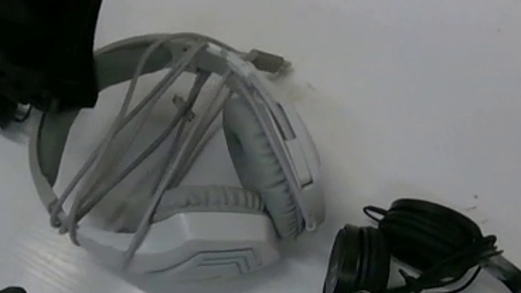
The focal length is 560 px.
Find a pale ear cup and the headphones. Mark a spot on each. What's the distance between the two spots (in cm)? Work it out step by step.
Pale ear cup: pixel (261, 174), depth ≈ 38.7 cm
Headphones: pixel (198, 231), depth ≈ 37.1 cm
Difference in the image plane ≈ 5.8 cm
Depth difference = 38.7 − 37.1 = 1.6 cm
Straight-line distance = √(difference in the image plane² + depth difference²) = √(5.8² + 1.6²) = 6.0 cm
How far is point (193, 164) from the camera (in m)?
0.488
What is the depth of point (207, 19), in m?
0.533
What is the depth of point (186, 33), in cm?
50.2
